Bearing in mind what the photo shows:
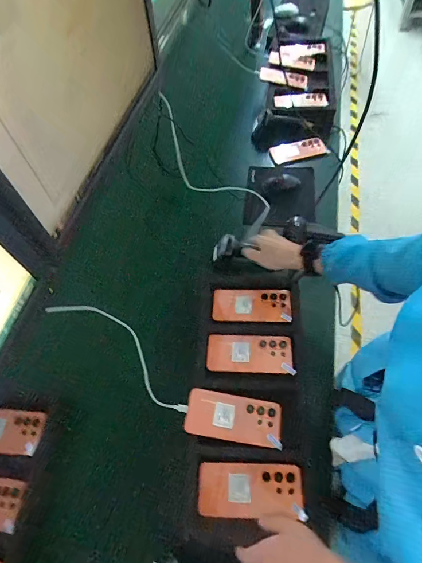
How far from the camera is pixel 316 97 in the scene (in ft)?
3.616

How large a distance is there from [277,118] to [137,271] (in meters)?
0.683

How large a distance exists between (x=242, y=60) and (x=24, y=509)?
1346 millimetres

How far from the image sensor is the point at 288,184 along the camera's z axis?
977 millimetres

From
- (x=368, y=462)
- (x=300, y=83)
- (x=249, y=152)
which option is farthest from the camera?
(x=300, y=83)

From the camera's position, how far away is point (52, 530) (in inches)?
21.73

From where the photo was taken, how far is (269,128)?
3.433ft

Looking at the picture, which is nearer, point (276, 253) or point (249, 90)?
point (276, 253)

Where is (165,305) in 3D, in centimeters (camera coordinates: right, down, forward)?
(-10.0, 5.4, 71.6)

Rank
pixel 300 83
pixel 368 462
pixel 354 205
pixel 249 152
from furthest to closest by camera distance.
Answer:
pixel 354 205 → pixel 300 83 → pixel 249 152 → pixel 368 462

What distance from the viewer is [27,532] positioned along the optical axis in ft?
1.811

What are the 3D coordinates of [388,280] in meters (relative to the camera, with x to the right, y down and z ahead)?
(0.258, -0.002, 0.470)

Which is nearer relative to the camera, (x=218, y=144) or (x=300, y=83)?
(x=218, y=144)

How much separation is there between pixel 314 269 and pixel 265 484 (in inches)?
14.54

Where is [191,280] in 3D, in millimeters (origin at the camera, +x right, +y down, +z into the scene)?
(-46, -3, 758)

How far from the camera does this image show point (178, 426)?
0.596 m

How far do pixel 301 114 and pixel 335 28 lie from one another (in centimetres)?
85.1

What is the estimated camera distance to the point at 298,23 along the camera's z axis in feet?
4.923

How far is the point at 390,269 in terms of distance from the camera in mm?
457

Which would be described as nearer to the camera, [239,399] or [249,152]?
[239,399]

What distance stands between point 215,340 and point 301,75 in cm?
104.0

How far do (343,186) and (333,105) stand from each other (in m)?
0.952

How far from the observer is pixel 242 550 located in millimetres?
480
